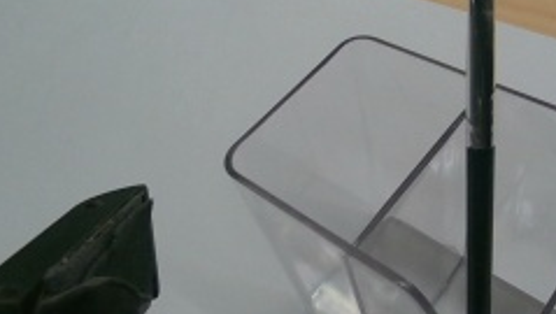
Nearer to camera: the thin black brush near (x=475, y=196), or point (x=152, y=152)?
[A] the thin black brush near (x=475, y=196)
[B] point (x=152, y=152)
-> [A]
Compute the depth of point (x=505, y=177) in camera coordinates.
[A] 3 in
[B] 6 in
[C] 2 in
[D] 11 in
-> [B]
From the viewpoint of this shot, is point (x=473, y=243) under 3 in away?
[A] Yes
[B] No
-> [B]
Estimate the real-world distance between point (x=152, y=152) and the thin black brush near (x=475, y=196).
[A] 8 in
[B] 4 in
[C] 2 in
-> [A]
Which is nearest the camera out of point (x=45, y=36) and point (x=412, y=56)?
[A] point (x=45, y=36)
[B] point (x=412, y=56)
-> [B]
